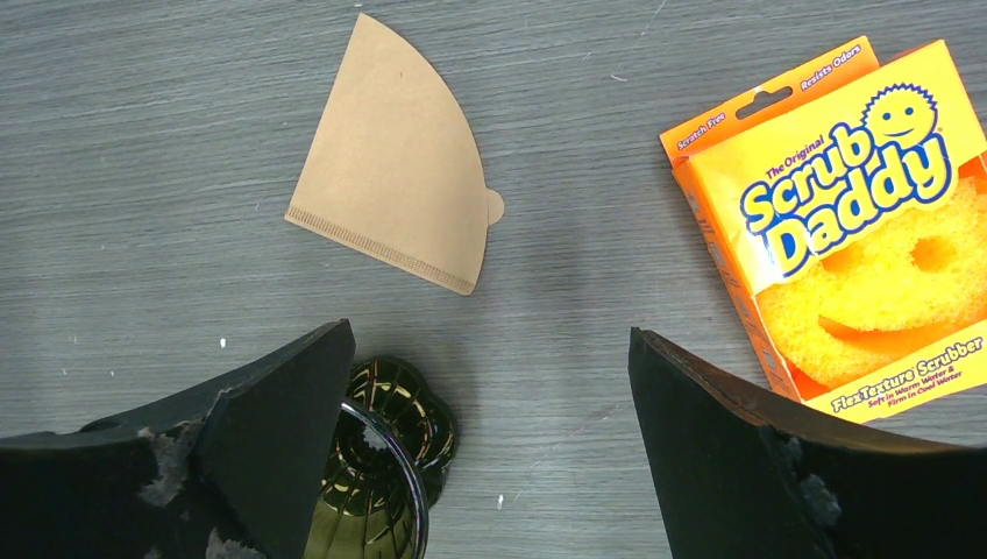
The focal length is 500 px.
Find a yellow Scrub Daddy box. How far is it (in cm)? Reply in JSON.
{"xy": [831, 179], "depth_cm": 20.2}
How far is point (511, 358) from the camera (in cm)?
27.2
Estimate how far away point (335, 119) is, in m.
0.275
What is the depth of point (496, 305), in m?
0.271
